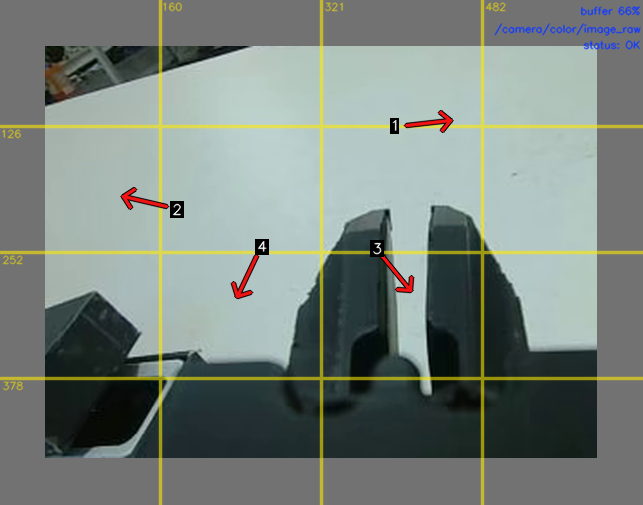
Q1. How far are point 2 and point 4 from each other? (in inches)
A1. 8.7 in

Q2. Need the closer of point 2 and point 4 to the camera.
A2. point 4

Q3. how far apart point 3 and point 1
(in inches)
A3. 6.2 in

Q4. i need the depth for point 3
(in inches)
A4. 8.6 in

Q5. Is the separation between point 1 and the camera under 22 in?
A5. yes

